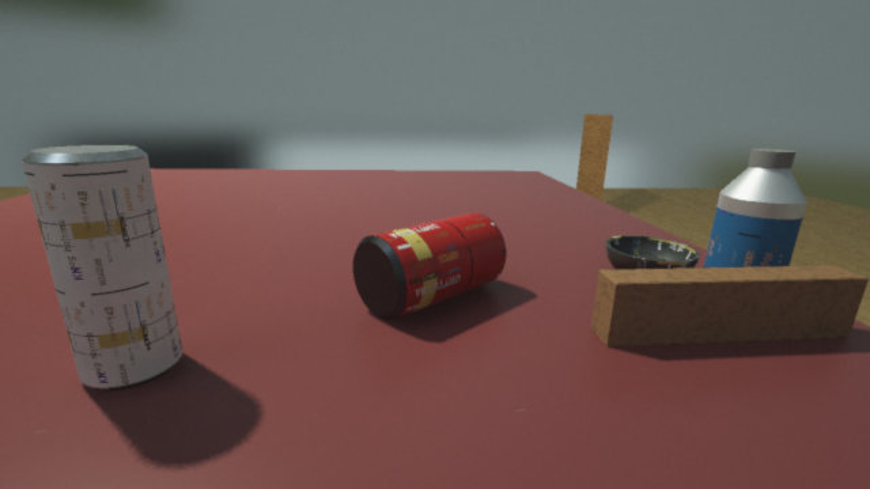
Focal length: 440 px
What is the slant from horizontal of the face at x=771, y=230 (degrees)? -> 90
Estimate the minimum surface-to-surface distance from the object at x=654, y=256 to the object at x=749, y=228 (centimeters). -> 0.5
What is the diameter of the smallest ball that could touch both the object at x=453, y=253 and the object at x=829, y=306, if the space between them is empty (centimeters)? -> 8.7
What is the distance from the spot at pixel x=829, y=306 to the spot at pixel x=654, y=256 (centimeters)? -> 17.1
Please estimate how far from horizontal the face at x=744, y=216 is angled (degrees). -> 90
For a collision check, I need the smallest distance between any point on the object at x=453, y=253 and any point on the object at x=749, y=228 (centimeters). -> 18.9
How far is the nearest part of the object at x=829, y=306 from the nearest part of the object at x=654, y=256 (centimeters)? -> 7.3
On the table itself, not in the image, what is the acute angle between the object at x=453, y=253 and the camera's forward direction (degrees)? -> 47
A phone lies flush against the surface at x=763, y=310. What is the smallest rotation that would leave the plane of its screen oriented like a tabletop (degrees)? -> 90
